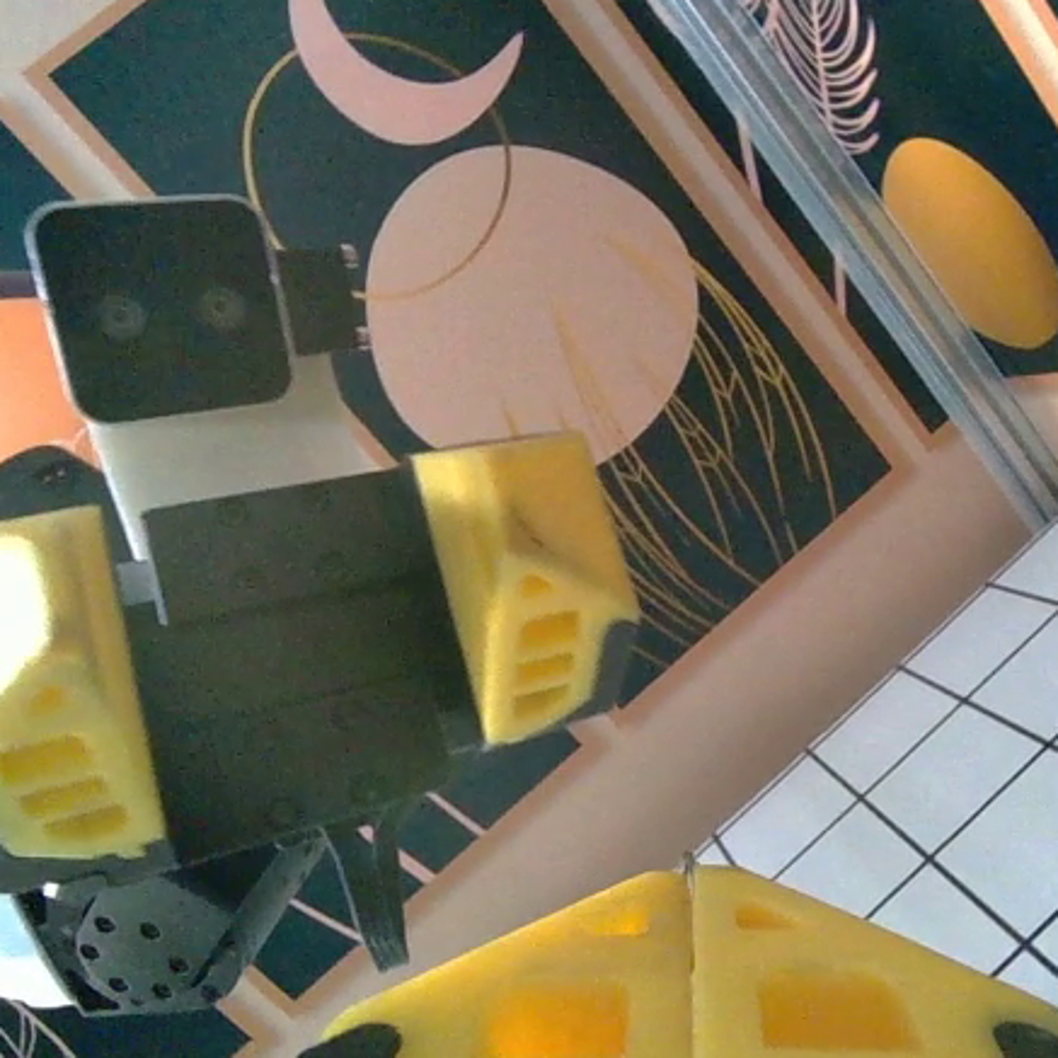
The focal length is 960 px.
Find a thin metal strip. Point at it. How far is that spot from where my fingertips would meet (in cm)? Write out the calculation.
Where the fingertips would meet: pixel (693, 922), depth ≈ 9.3 cm
Thin metal strip: pixel (703, 13), depth ≈ 70.8 cm
Forward = object depth − fingertip depth = 70.8 − 9.3 = 61.5 cm
Right of the fingertips ≈ 2.1 cm
Down from the fingertips ≈ -44.9 cm
Straight-line distance = √(forward² + right² + down²) = √(61.5² + 2.1² + (-44.9)²) = 76.2 cm
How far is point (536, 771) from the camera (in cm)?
77.8
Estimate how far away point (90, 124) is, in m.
0.65
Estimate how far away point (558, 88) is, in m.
0.72
